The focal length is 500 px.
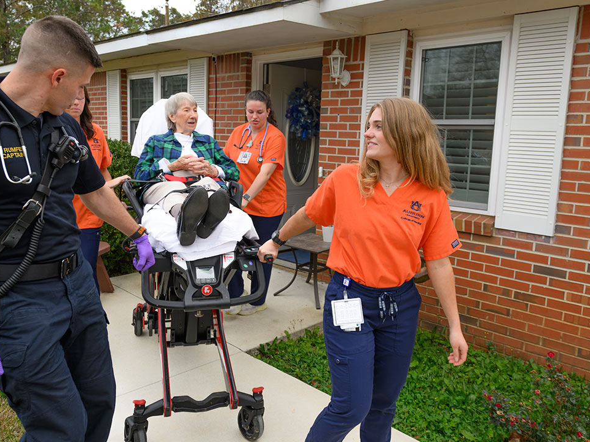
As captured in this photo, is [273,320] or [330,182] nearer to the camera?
[330,182]

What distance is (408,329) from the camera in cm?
234

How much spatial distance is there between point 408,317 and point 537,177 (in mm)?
2339

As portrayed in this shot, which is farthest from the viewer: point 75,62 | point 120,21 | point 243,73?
point 120,21

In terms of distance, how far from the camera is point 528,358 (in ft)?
13.7

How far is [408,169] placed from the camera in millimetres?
2381

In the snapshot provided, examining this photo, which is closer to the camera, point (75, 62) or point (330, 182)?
point (75, 62)

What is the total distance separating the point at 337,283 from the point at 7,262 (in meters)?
1.40

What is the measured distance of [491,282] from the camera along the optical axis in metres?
4.36

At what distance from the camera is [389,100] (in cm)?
238

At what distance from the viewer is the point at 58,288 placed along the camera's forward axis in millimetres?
1987

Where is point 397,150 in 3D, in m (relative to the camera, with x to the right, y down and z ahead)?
(0.47, -0.32, 2.33)

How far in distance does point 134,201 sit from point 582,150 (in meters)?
3.26

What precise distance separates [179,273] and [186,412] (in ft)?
2.95

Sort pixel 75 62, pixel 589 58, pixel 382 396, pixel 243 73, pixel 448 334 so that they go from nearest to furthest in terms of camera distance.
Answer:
pixel 75 62 < pixel 382 396 < pixel 589 58 < pixel 448 334 < pixel 243 73

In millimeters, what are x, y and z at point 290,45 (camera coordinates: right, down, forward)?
(-57, -2058, 5857)

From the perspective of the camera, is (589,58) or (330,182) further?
(589,58)

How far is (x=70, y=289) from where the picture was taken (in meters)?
2.03

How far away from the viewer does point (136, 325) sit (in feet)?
13.9

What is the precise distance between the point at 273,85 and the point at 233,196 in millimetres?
3453

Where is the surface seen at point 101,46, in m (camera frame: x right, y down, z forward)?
(-2.97, -2.68, 7.55)

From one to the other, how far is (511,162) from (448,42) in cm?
128

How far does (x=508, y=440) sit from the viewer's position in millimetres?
3110
